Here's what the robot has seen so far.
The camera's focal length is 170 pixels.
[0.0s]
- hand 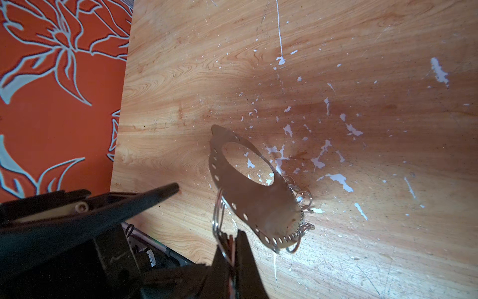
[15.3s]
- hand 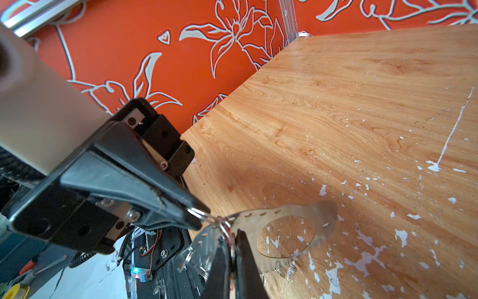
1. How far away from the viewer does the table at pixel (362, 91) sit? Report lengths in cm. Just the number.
36.9
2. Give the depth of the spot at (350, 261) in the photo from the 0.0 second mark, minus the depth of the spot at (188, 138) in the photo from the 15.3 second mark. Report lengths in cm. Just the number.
-39.0
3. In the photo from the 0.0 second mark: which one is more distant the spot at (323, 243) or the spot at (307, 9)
spot at (307, 9)
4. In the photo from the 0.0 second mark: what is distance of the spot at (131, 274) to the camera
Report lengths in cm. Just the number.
11.4
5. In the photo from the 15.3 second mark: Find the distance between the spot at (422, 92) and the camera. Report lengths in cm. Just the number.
30.3
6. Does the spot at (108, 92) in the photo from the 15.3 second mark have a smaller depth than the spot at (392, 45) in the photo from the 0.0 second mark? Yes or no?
no
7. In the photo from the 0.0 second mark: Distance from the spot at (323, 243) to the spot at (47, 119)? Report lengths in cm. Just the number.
72.2
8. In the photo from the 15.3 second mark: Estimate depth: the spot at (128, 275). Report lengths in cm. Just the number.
32.9
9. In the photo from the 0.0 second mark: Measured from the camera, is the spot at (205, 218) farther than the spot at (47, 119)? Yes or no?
no
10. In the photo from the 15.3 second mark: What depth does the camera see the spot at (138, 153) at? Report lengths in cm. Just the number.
9.3
